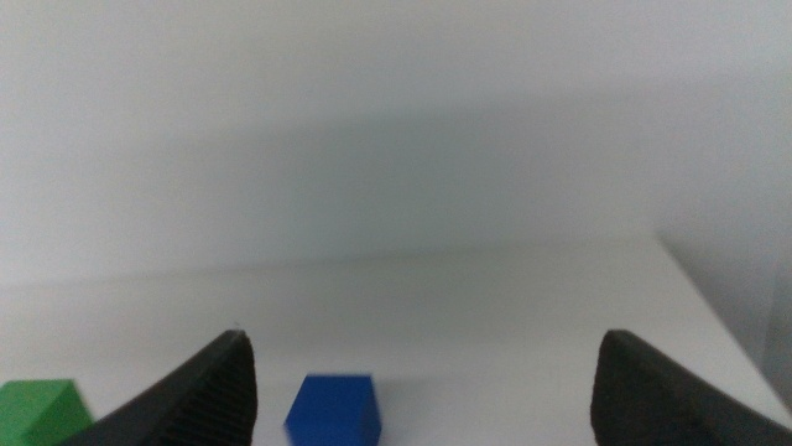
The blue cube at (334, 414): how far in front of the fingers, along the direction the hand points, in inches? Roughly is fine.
The approach-axis offset between the TCP and the blue cube at (334, 414) is 8 inches.
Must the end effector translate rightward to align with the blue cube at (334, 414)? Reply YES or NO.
NO
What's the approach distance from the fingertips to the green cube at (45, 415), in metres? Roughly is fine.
The axial distance from the jaws to the green cube at (45, 415) is 0.17 metres.
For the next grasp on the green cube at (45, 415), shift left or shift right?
Horizontally, the green cube at (45, 415) is offset from the gripper to the left.
